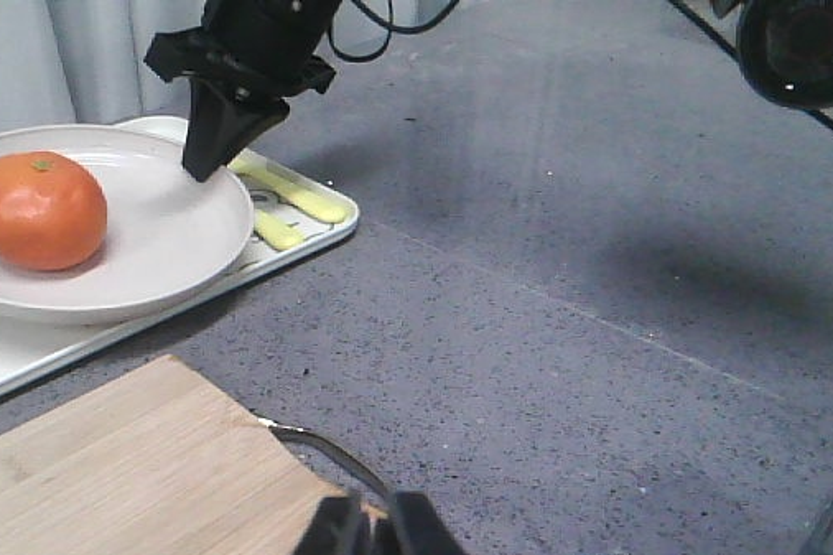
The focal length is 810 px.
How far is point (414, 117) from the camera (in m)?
0.747
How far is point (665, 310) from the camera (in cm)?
49.3
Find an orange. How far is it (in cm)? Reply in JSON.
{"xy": [35, 205], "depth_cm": 46.9}
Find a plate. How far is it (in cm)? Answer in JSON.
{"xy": [178, 231], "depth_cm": 54.4}
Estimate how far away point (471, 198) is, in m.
0.615
